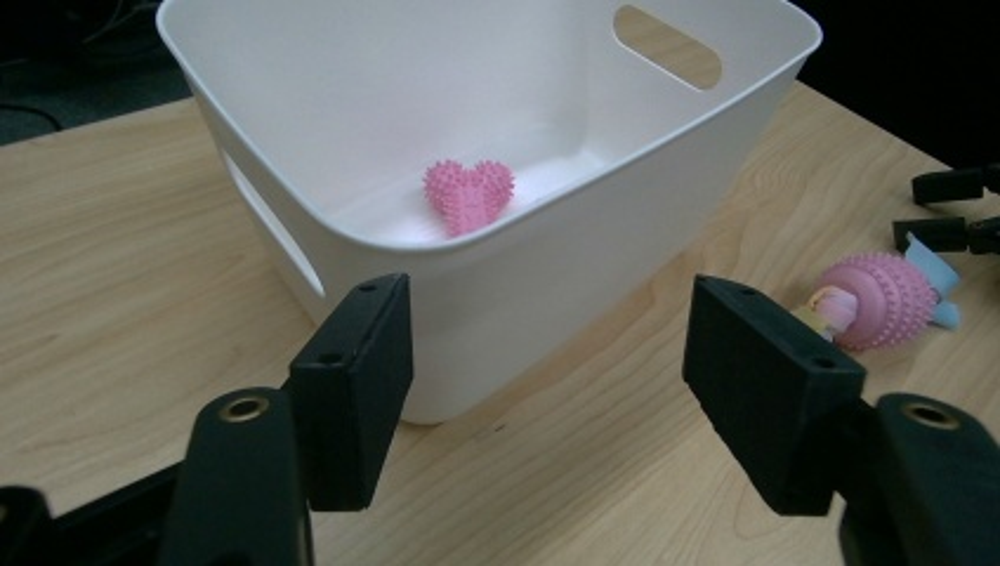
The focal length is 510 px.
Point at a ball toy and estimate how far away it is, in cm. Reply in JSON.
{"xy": [880, 298], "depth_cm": 27.4}
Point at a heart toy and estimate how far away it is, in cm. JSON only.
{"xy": [468, 194], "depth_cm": 31.4}
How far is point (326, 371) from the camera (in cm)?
6.9
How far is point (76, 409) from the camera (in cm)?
24.4
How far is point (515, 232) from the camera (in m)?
0.151
